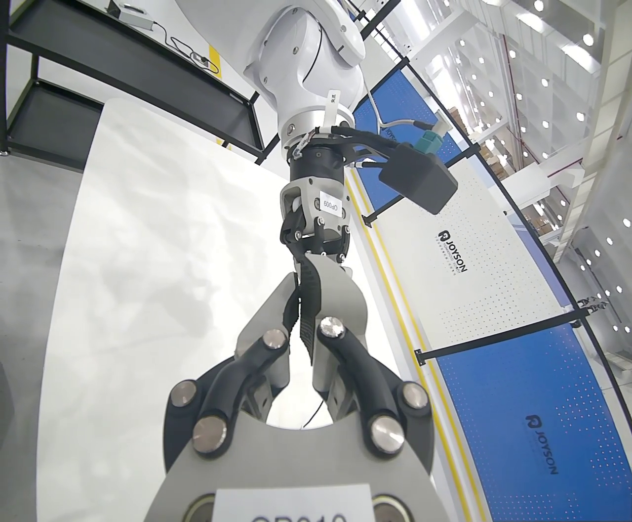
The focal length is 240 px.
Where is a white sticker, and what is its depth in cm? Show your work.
Location: (328, 502)
Edges: (214, 503), (372, 503)
Span in the image = 372 − 214 = 158 px
Real span ≈ 3.2 cm
Depth = focal length × real span / span in the image = 240 × 3.2 / 158 = 4.9 cm
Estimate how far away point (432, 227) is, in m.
1.478
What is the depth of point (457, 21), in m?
3.642
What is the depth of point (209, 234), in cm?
35.5
